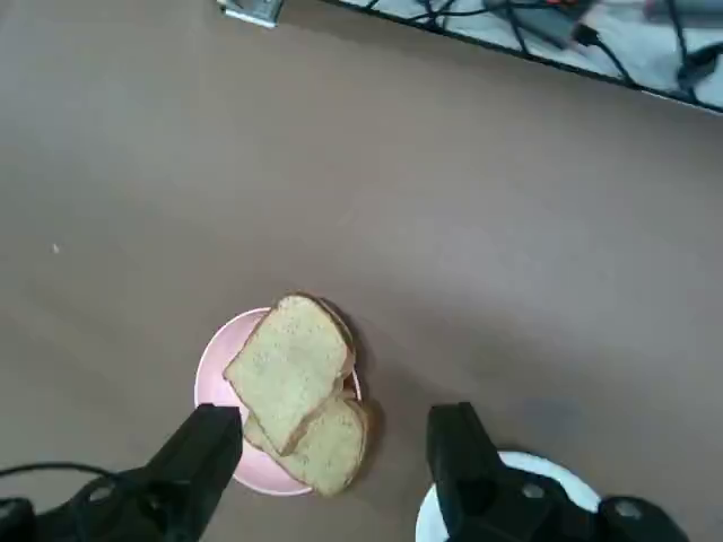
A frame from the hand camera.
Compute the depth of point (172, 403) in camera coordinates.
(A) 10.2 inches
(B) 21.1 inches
(B)
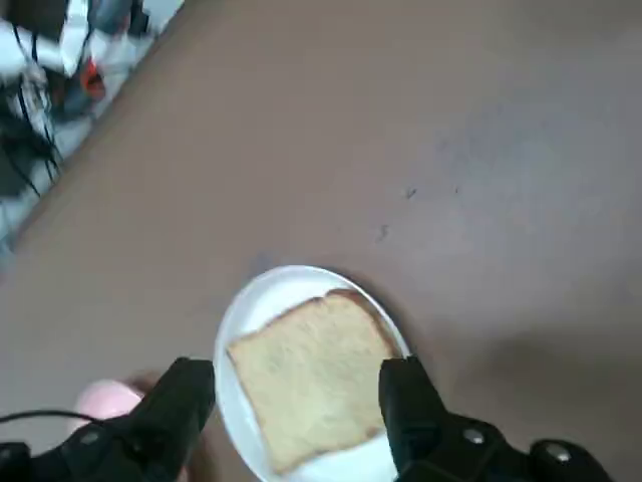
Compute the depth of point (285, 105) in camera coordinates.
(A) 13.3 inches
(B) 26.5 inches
(A)
